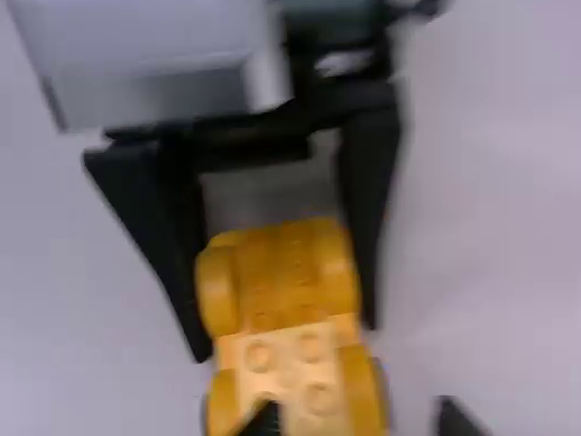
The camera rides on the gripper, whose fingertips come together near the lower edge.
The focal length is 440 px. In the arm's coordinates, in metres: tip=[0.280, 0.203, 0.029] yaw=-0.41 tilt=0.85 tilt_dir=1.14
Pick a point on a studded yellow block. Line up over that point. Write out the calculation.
Studded yellow block: at (278, 294)
Spot straight below the gripper: (356, 428)
Gap right in the image ≈ -0.026 m
Gap up in the image ≈ 0.042 m
Image right, in the arm's axes = (cos(yaw), sin(yaw)) = (cos(-0.41), sin(-0.41)) = (0.917, -0.399)
Image up, in the arm's axes = (-sin(yaw), cos(yaw)) = (0.399, 0.917)
Move = gap right · image right + gap up · image up = -0.026 · (0.917, -0.399) + 0.042 · (0.399, 0.917) = (-0.007, 0.049) m
Goal = tip + move = (0.280, 0.203) + (-0.007, 0.049) = (0.273, 0.252) m
Length of the move = √((-0.007)² + 0.049²) = 0.049 m
Lined up already (within 0.02 m)? 0.049 ≥ 0.02, so no
